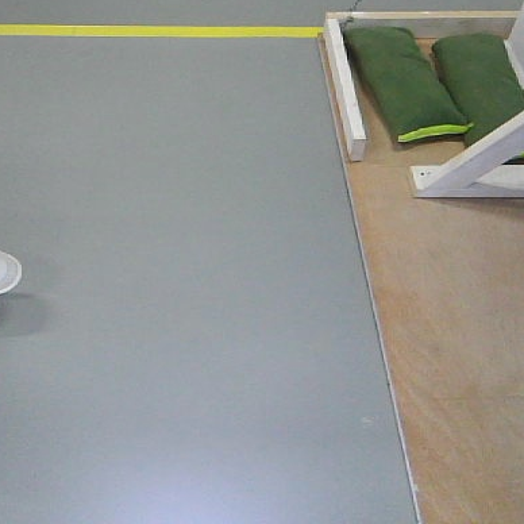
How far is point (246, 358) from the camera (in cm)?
138.9
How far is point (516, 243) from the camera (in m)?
1.55
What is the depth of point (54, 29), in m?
2.11
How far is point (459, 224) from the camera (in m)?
1.60
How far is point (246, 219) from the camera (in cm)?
162.5
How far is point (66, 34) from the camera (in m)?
2.08
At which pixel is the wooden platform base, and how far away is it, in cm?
(485, 297), 146.8 cm
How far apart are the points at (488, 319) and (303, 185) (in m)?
0.53
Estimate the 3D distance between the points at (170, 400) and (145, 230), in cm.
43.7
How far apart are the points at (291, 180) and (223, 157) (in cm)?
19.4
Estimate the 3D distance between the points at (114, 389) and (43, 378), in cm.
14.9
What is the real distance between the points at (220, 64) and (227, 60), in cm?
2.4
